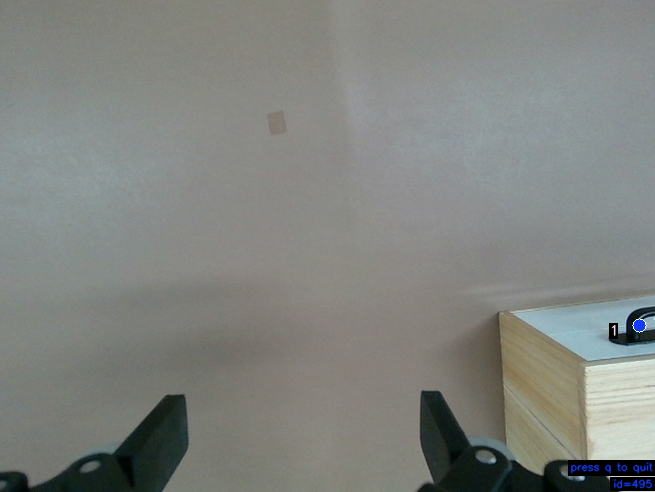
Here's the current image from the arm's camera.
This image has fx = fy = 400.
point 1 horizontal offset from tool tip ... Right 34.9 centimeters
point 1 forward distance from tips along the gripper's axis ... 26.6 centimeters
